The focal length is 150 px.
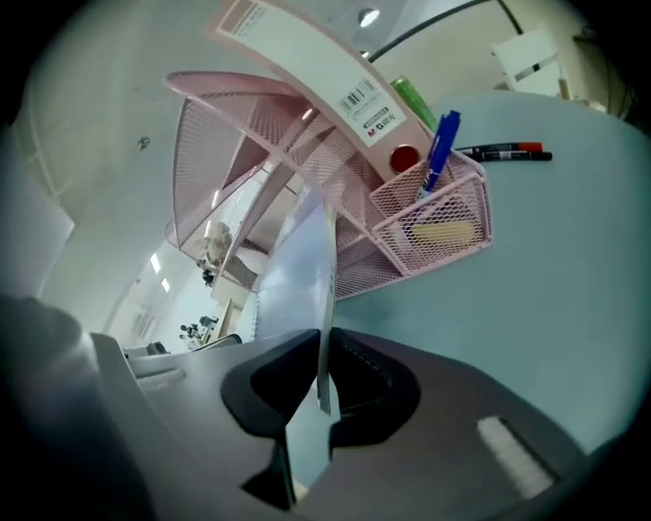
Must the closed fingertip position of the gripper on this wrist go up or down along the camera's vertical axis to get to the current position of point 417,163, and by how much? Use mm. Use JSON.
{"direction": "up", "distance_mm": 135}

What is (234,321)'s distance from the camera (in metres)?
1.366

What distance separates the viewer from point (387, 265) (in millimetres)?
183

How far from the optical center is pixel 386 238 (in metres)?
0.123

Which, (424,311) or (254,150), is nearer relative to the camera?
(424,311)

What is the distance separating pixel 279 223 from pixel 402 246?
0.800m

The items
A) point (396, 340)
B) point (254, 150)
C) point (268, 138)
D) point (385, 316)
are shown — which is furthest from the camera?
point (254, 150)

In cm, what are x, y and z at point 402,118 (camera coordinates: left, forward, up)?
(-6.3, 9.5, 11.4)

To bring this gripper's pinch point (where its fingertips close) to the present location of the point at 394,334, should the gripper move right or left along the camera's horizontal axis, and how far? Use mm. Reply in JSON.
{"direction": "right", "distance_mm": 71}

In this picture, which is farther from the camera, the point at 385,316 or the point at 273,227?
the point at 273,227

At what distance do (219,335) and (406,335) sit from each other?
4.909 feet

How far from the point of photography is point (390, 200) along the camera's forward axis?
0.150 meters

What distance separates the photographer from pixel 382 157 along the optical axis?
0.405 ft

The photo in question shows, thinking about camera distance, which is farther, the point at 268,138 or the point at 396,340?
the point at 396,340

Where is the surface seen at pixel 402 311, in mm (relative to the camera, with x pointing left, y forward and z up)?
(-74, 138, -58)

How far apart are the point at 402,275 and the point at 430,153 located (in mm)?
121

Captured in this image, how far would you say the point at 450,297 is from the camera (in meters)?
0.109

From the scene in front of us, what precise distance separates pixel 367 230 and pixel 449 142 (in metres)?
0.094

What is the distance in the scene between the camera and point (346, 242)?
0.432ft

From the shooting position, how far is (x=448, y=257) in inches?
4.77

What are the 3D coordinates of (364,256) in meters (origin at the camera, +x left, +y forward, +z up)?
(-0.056, 0.227, -0.004)

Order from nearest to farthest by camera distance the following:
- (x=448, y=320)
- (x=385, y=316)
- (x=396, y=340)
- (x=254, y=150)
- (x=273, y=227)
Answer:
(x=448, y=320)
(x=396, y=340)
(x=385, y=316)
(x=254, y=150)
(x=273, y=227)

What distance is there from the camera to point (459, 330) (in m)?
0.090

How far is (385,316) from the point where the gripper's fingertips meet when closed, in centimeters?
8.2

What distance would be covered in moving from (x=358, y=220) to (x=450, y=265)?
0.100 meters

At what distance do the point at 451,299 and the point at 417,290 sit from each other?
0.034 metres

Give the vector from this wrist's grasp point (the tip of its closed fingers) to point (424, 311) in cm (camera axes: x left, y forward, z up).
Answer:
(-9.5, 1.5, 0.0)
